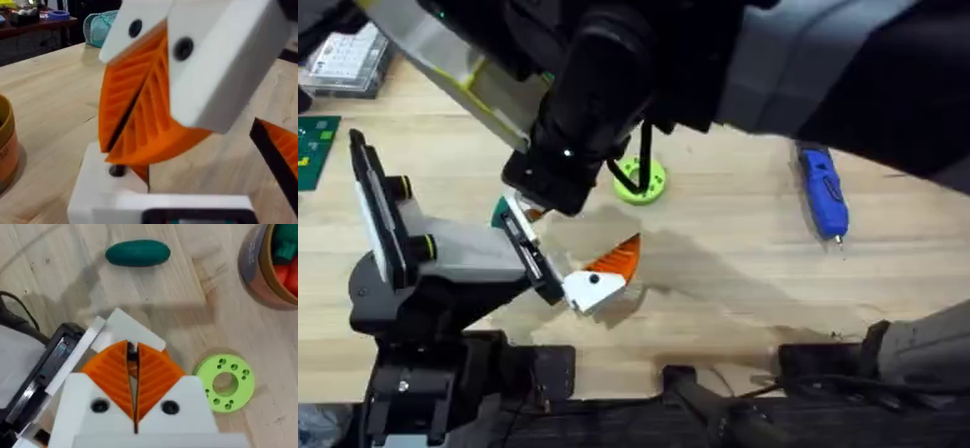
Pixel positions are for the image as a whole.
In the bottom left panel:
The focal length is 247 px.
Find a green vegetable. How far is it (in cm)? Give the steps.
Location: (137, 253)
Opposite edges: (104, 253), (170, 253)
Apparent size = 170 - 104 = 66 px
Real size ≈ 9.1 cm
Depth = focal length * real size / apparent size = 247 * 9.1 / 66 = 34.1 cm
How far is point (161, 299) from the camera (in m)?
0.367
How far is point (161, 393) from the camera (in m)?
0.128
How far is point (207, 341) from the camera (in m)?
0.373
